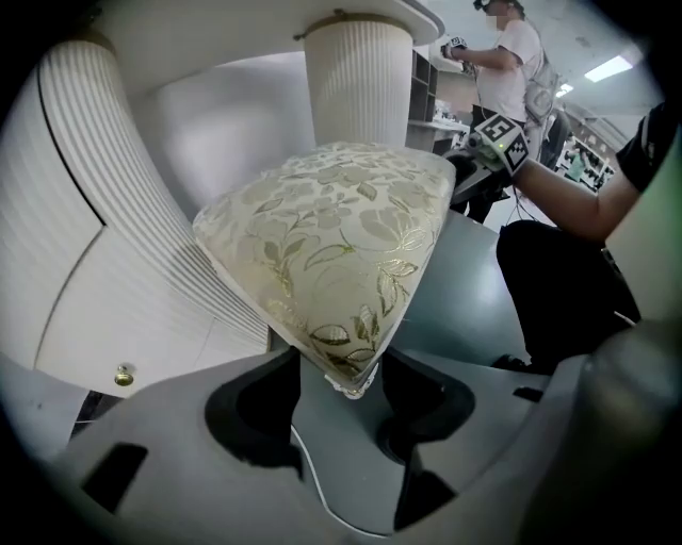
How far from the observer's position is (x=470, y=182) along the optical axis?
0.192 m

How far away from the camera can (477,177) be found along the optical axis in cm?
18.6

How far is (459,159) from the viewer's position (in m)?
0.228
